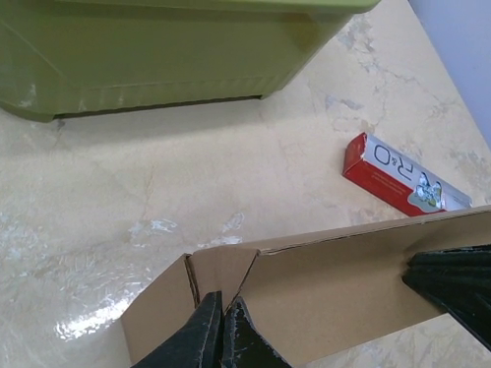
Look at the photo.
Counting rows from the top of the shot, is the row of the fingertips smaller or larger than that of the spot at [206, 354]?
Smaller

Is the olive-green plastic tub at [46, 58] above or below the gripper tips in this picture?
Above

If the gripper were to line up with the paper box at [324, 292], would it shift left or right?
Right

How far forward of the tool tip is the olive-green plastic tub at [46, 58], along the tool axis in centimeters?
18.5 cm

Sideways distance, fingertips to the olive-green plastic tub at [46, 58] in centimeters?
Left 12.7 cm

